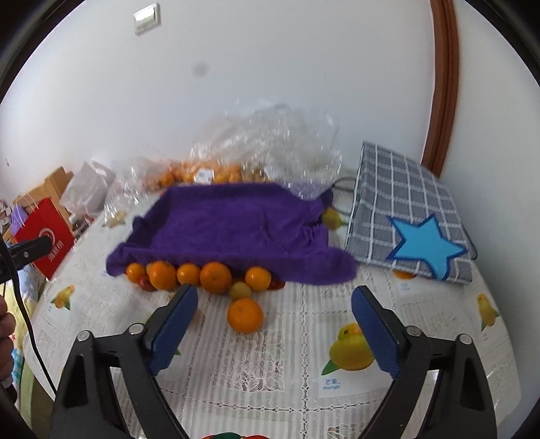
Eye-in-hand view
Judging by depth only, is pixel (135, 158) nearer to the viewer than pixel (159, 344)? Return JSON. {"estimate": false}
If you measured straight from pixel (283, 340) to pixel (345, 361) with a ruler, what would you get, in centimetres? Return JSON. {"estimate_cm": 7.4}
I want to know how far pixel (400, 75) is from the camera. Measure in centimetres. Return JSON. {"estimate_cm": 35.9}
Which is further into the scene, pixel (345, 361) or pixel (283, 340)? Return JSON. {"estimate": "pixel (283, 340)"}
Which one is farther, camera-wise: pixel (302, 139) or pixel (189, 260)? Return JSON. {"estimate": "pixel (302, 139)"}
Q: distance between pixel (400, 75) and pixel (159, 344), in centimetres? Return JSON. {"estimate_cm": 66.2}
